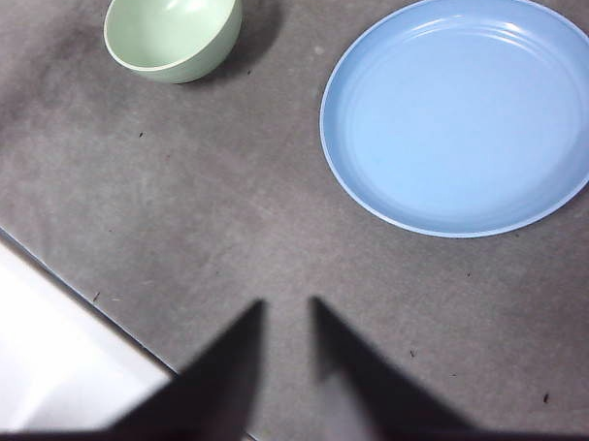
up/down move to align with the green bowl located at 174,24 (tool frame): Up by 84 mm.
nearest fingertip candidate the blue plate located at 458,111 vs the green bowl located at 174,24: The blue plate.
